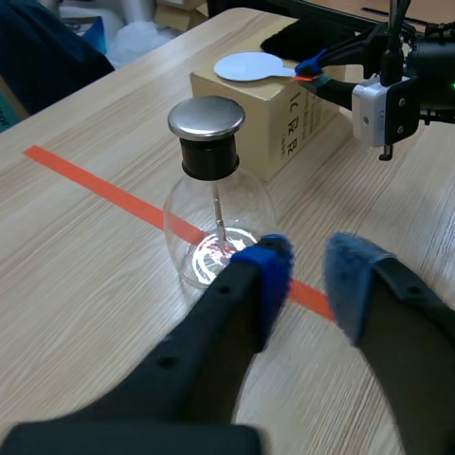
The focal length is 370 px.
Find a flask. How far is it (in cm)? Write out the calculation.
Position in the image: (217, 208)
Edges: (165, 203), (253, 176)
Apparent size = sqrt((253 - 165)^2 + (203 - 176)^2) = 92 px
True size ≈ 7.2 cm
Depth = focal length * true size / apparent size = 370 * 7.2 / 92 = 29.0 cm
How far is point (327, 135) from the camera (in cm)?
47.3
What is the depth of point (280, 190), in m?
0.412
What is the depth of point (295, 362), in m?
0.291
